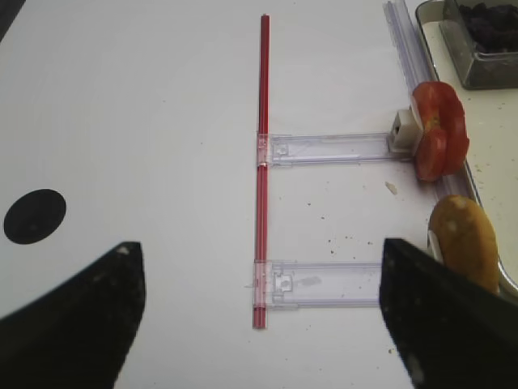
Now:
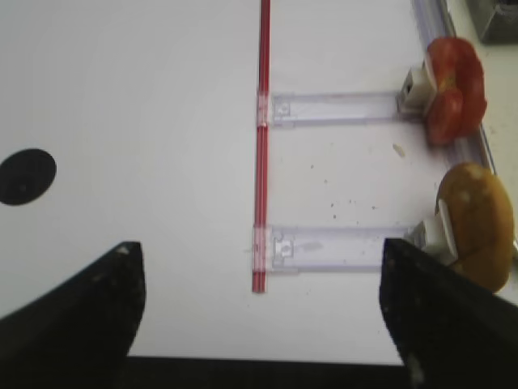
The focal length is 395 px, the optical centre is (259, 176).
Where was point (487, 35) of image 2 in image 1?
[468, 81]
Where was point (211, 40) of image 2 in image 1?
[214, 90]
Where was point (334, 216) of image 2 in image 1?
[332, 252]
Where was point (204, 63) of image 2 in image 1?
[207, 110]
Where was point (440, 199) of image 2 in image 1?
[430, 231]
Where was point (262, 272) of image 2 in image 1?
[262, 308]
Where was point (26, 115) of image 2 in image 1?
[39, 160]
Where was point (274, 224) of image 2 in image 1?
[274, 260]
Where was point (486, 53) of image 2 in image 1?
[468, 97]
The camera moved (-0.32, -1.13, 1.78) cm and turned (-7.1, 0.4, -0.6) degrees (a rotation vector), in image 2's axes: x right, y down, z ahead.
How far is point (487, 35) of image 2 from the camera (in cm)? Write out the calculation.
Match in image 1: (468, 81)
Lens distortion: small
With the camera's turn undone = (468, 81) rotated by (7.1, -0.4, 0.6) degrees = (474, 30)
Disparity in x = 474 - 487 = -13 px
Pixels from centre = 474 - 259 = 215 px
Depth = (focal length × move right - pixels from centre × move ahead) / disparity = (395 × (-0.32) - 215 × 1.78) / (-13) = (-126.4 - 382.7) / (-13) = -509.1 / (-13) = 39.2 cm
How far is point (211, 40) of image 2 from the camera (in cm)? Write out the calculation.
Match in image 1: (214, 90)
Lens distortion: small
With the camera's turn undone = (214, 90) rotated by (7.1, -0.4, 0.6) degrees = (211, 36)
Disparity in y = 36 - 40 = -4 px, too small to triangulate
Depth ≈ 43.6 cm
